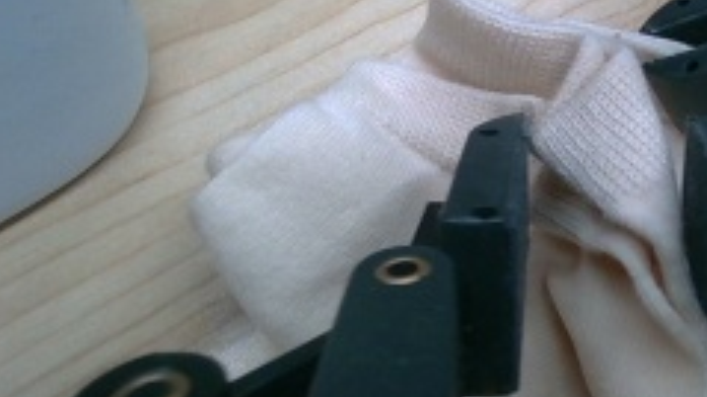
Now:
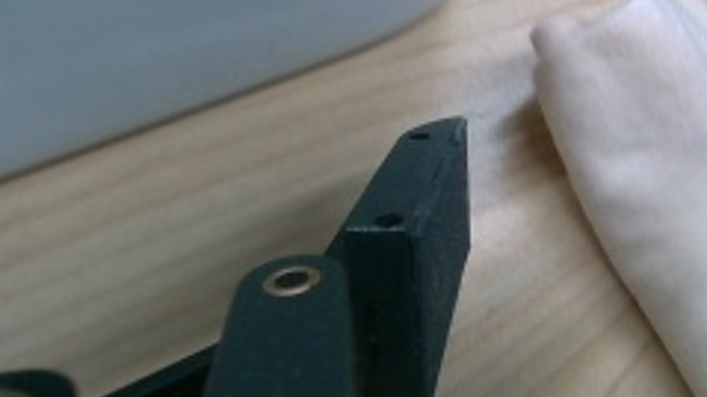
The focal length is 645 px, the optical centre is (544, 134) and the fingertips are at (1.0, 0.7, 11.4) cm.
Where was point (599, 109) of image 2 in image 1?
[266, 251]
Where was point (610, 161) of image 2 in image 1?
[297, 306]
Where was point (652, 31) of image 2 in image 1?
[311, 145]
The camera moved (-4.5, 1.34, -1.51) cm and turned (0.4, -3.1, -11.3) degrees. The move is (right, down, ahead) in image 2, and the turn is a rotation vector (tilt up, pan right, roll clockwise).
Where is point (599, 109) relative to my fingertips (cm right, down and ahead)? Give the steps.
Same point in image 1: (266, 251)
Lens distortion: small
Without the rotation = (266, 251) rotated by (-0.4, 3.1, 11.3) degrees = (289, 201)
Shift in x = 289 - 599 = -310 px
Pixels from centre = 289 - 544 = -255 px
Depth = (focal length × move right - pixels from centre × move ahead) / shift = (645 × (-4.5) - (-255) × (-1.51)) / (-310) = (-2902.5 - 385.05) / (-310) = -3287.55 / (-310) = 10.6 cm
Right of the camera = (x - centre x) × depth / focal length = (599 - 544) × 10.6 / 645 = 0.9 cm
Down from the camera = (y - centre y) × depth / focal length = (109 - 134) × 10.6 / 645 = -0.4 cm
Offset = (right, down, depth) - fingertips = (0.9, -0.4, 10.6) - (1.0, 0.7, 11.4) = (-0.1, -1.1, -0.8) cm
Would closing now pinch that exact spot? maybe
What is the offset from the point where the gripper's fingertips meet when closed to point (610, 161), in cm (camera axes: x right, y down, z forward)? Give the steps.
Same point in image 1: (297, 306)
Lens distortion: small
Without the rotation = (297, 306) rotated by (-0.4, 3.1, 11.3) degrees = (307, 260)
Shift in x = 307 - 610 = -303 px
Pixels from centre = 307 - 544 = -237 px
Depth = (focal length × move right - pixels from centre × move ahead) / shift = (645 × (-4.5) - (-237) × (-1.51)) / (-303) = (-2902.5 - 357.87) / (-303) = -3260.37 / (-303) = 10.8 cm
Right of the camera = (x - centre x) × depth / focal length = (610 - 544) × 10.8 / 645 = 1.1 cm
Down from the camera = (y - centre y) × depth / focal length = (161 - 134) × 10.8 / 645 = 0.5 cm
Offset = (right, down, depth) - fingertips = (1.1, 0.5, 10.8) - (1.0, 0.7, 11.4) = (0.1, -0.2, -0.6) cm
Would closing now pinch that exact spot? yes
